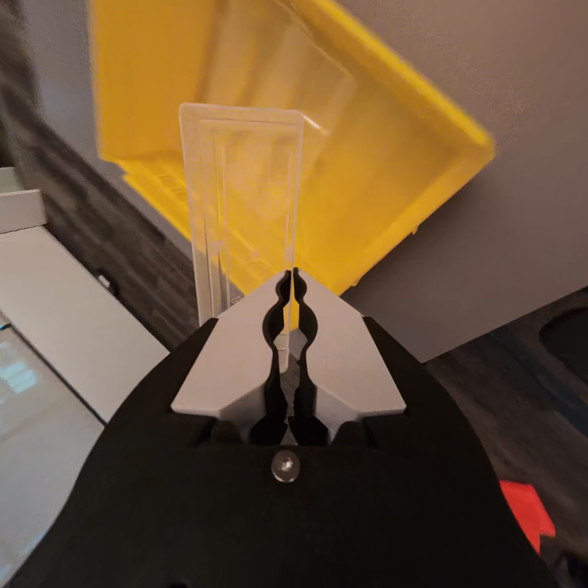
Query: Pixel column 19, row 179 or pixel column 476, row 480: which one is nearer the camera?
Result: Pixel column 476, row 480.
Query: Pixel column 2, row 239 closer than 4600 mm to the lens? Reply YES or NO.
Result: YES.
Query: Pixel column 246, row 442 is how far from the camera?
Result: ~76 mm.
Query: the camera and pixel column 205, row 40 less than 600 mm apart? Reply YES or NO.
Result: YES.
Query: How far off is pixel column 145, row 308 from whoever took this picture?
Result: ~2384 mm.
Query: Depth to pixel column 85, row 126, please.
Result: ~417 mm.
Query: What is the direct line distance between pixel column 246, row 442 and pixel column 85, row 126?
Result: ~582 mm.
